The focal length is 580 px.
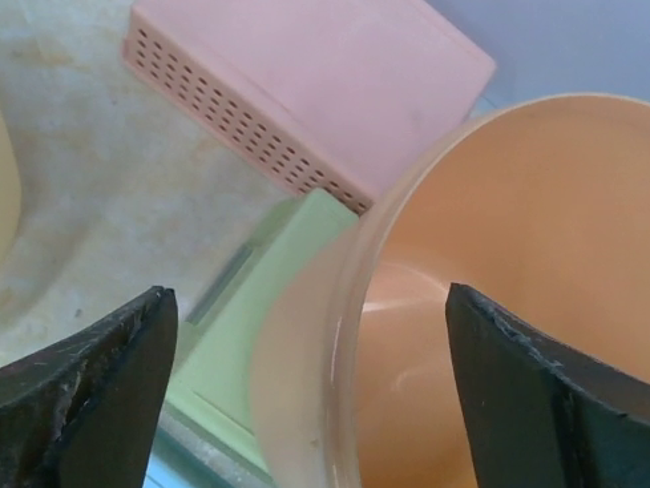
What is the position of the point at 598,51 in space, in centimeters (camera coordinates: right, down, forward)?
(24.8, -17.5, 51.0)

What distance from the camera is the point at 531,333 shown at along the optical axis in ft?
0.367

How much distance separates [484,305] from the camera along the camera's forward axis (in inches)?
4.98

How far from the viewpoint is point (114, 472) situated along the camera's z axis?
106 millimetres

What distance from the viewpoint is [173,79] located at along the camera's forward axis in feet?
1.568

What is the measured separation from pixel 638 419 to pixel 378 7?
48.2 cm

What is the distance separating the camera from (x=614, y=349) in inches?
12.16

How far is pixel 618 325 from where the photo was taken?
1.004ft

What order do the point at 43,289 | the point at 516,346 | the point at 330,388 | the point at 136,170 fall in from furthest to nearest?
the point at 136,170 > the point at 43,289 > the point at 330,388 > the point at 516,346

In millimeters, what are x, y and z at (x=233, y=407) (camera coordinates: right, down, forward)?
(-63, 111, 396)

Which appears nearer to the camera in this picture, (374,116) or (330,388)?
(330,388)

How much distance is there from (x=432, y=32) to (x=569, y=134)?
0.298 metres

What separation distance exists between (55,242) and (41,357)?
39.7 cm

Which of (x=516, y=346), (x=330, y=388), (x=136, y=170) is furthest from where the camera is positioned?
(x=136, y=170)

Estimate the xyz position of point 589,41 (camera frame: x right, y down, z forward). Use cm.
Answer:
(23.9, -18.3, 50.9)

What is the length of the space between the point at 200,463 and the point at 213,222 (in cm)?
19.7

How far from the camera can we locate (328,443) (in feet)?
0.520

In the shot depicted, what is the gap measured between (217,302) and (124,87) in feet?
0.692

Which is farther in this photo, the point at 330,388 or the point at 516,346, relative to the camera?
the point at 330,388

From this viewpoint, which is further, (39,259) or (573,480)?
(39,259)

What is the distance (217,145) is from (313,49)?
0.122m

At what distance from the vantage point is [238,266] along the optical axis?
50.1 centimetres

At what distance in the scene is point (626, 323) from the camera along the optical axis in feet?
0.995
